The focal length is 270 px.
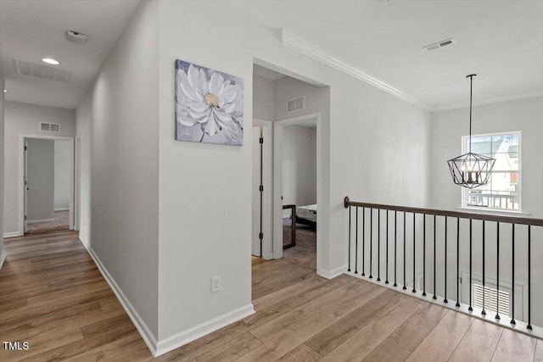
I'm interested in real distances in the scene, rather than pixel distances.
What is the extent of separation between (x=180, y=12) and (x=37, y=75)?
321 centimetres

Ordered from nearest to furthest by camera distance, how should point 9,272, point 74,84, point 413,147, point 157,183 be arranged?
point 157,183 → point 9,272 → point 74,84 → point 413,147

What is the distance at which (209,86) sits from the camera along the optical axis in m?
2.15

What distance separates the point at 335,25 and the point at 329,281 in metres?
2.80

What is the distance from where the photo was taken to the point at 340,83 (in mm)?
3529

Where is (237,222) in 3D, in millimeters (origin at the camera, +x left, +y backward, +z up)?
(296, -2396, -367)

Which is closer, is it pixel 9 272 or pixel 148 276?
pixel 148 276

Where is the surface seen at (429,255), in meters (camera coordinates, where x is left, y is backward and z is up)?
(-3.40, -5.83, -1.60)

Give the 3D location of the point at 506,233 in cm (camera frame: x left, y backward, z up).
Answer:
(-430, -495, -96)

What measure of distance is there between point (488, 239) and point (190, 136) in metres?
5.91

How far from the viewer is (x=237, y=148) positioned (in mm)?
2367

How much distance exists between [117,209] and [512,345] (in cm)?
363

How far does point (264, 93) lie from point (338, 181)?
1.68m

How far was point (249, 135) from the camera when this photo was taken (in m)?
2.48

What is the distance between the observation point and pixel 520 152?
15.9 feet

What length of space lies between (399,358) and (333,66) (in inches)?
121

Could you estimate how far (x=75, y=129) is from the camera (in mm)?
5844

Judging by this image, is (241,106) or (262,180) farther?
(262,180)

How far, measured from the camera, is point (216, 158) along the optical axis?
2.22 m

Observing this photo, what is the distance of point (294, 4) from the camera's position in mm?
2340

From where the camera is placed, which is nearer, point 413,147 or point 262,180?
point 262,180

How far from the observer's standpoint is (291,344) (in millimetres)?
2033

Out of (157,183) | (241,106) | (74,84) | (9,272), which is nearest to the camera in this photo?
(157,183)
